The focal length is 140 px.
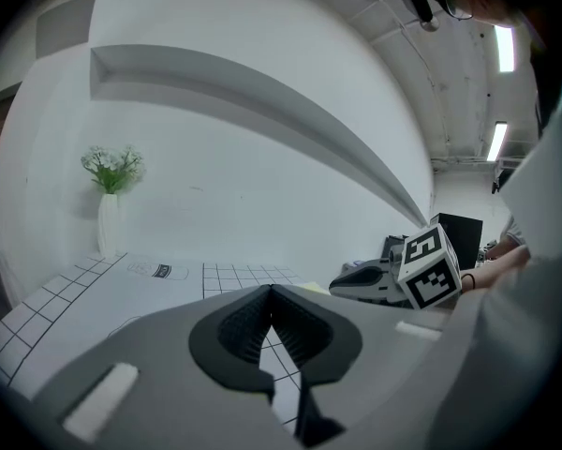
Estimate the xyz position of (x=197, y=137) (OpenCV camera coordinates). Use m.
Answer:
(-0.306, -0.321, 0.415)

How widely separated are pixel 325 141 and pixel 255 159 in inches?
16.95

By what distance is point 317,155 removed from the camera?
68.2 centimetres

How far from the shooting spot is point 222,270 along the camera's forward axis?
500 mm

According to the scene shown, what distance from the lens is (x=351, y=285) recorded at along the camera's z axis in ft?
0.69

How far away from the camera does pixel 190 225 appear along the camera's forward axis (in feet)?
1.56

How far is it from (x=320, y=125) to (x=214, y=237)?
712 mm

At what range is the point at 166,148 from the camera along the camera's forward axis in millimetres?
373

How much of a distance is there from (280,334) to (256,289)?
42mm

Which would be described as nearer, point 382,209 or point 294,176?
point 294,176

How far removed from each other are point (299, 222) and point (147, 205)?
65.7 centimetres

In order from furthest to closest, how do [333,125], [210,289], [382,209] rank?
1. [382,209]
2. [333,125]
3. [210,289]

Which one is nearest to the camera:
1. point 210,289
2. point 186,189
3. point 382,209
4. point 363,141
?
point 210,289

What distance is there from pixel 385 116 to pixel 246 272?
144.0 cm

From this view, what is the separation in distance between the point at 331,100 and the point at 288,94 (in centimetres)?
21.8

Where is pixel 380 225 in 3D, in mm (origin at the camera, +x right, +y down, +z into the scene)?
(946, 13, 1197)

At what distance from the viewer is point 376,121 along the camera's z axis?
0.72 metres

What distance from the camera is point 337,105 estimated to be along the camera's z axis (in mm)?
519

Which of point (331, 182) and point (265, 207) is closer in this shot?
point (265, 207)

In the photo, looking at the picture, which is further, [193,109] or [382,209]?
[382,209]

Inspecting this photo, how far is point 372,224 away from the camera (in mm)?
1100

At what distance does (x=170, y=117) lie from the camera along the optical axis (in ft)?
1.14

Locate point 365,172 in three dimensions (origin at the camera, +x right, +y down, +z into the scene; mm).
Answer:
(632, -386, 926)
